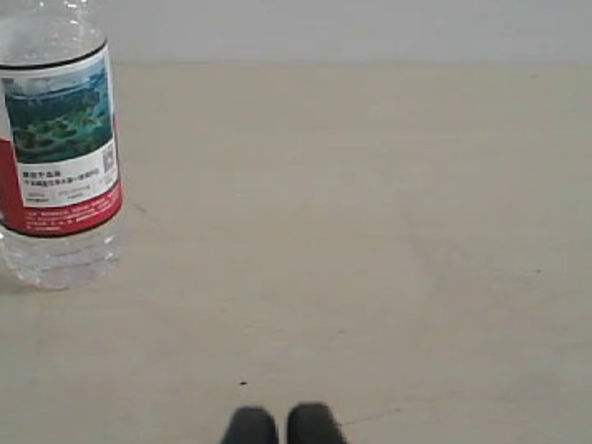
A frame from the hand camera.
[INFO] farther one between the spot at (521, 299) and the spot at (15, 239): The spot at (521, 299)
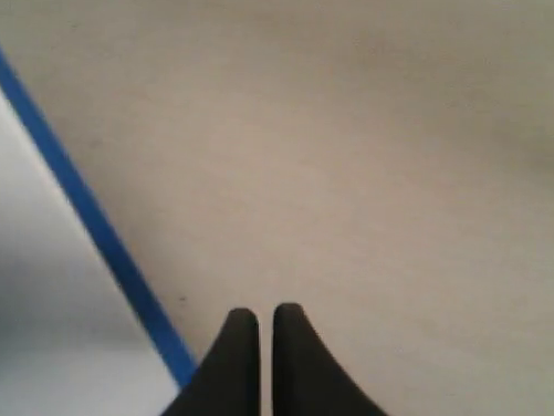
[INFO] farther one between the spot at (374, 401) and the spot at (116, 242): The spot at (116, 242)
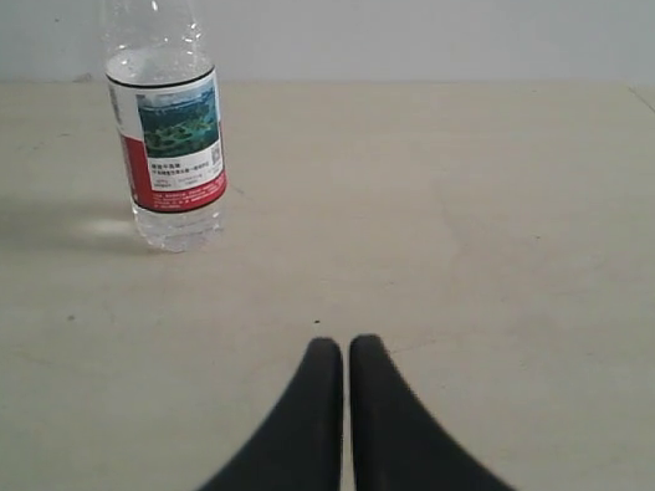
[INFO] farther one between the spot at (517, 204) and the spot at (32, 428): The spot at (517, 204)
